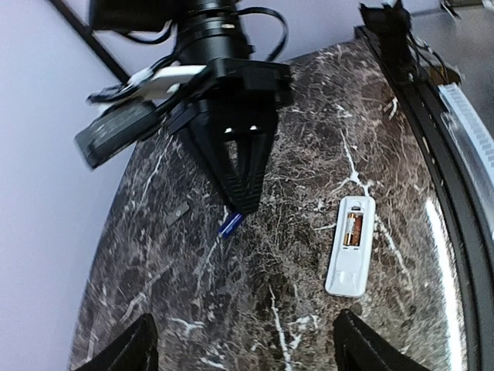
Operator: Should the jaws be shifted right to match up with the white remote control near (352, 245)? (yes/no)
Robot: Yes
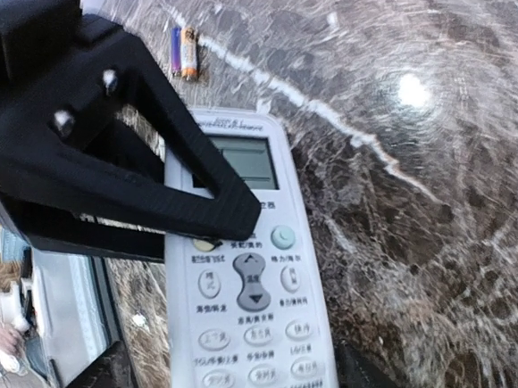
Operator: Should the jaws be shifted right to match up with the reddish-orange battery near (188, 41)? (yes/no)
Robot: No
